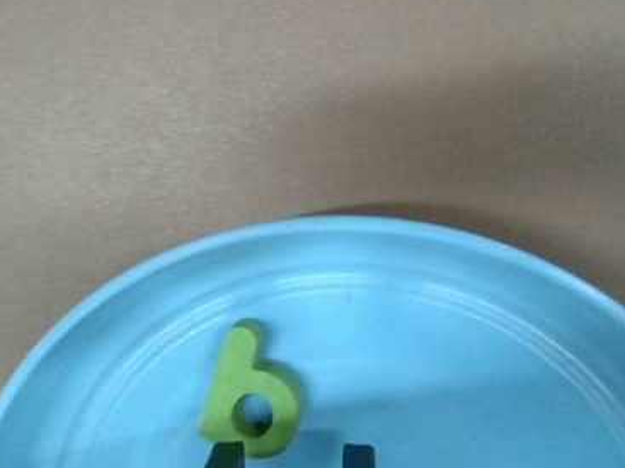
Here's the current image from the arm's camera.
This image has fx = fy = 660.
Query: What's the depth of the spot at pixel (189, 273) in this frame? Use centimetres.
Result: Seen from the camera, the spot at pixel (189, 273) lies at a depth of 15.2 cm.
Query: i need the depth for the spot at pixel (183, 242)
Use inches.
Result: The spot at pixel (183, 242) has a depth from the camera of 6.8 in.
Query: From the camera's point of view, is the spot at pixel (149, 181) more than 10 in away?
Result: no
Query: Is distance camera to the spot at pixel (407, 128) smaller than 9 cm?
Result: no
